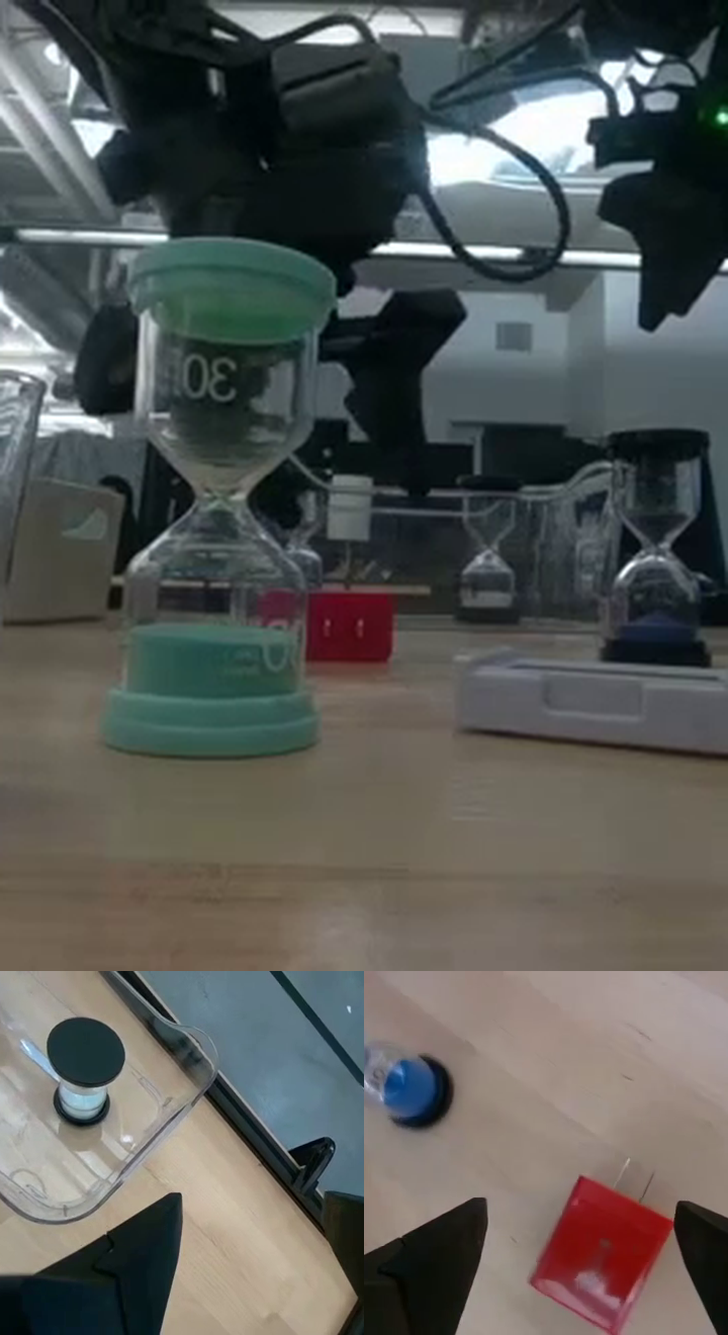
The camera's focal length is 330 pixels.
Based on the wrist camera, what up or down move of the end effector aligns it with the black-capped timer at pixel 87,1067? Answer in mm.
up by 33 mm
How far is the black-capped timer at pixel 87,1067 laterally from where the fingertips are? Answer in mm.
left by 99 mm
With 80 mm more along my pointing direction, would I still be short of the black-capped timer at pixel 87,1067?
yes
